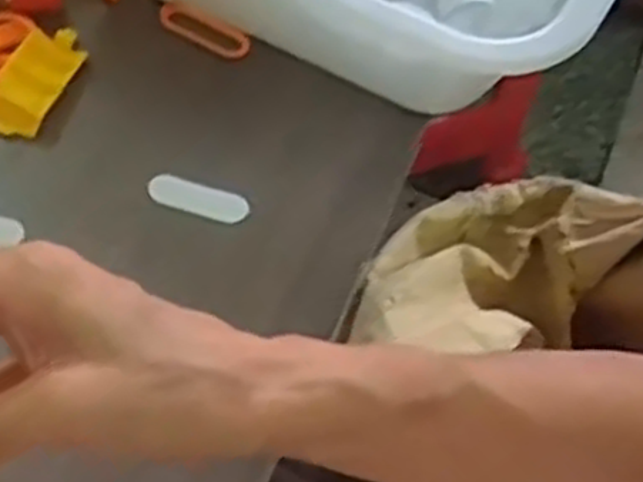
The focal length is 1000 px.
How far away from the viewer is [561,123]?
1549 mm

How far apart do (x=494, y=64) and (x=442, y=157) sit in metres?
0.970

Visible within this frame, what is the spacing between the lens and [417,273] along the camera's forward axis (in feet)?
2.906

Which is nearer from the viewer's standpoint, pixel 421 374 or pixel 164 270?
pixel 421 374

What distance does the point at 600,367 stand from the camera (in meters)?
0.365

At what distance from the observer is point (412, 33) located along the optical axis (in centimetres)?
48.1

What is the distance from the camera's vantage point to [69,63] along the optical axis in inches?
20.83

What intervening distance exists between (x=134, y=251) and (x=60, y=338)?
0.222 meters

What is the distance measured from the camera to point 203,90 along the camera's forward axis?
0.540m

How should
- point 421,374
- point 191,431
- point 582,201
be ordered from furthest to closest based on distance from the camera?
point 582,201
point 421,374
point 191,431

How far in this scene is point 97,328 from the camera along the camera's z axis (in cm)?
27.0

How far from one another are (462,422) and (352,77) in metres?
0.264

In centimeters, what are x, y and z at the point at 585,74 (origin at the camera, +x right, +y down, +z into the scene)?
(39.4, -25.2, 161.4)

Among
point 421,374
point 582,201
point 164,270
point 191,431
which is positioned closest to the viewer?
point 191,431

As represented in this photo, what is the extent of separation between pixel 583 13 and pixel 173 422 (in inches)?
12.20

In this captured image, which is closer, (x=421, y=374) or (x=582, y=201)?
(x=421, y=374)

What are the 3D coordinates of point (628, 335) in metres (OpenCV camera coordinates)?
(0.262, 0.084, 0.922)

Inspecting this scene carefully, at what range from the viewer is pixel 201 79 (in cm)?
54.5

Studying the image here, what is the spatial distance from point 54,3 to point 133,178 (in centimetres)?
12.2

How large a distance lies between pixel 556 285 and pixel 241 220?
0.527 m

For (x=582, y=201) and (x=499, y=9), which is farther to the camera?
(x=582, y=201)

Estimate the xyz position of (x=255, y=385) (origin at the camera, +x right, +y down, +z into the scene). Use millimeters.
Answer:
(-19, 41, 282)

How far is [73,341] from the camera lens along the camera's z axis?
0.270 m
